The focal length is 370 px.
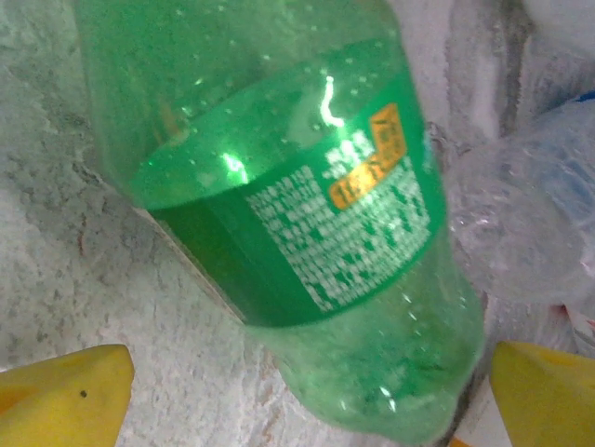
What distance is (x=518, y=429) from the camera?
0.265ft

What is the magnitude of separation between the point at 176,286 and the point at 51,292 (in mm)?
32

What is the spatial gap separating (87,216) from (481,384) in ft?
0.813

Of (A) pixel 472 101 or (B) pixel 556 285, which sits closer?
(B) pixel 556 285

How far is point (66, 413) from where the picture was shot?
0.070 metres

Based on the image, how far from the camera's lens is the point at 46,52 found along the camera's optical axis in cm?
8.0

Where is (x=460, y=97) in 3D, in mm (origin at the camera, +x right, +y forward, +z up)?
(64, 146, 51)

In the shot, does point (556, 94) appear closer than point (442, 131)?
No

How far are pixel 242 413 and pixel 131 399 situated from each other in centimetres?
4.4

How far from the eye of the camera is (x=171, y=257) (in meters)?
0.108

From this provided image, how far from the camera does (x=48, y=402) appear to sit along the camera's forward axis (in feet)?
0.215

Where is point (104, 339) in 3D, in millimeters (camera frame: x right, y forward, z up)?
(-58, 106, -34)

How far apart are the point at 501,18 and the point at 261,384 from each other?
17.3 centimetres

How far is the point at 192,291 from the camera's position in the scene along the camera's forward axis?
11.5 cm

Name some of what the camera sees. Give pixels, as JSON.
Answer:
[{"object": "green bottle", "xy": [307, 234]}]

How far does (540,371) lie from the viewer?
7.3 cm

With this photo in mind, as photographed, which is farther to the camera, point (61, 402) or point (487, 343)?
point (487, 343)

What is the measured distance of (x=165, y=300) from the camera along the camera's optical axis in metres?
0.111
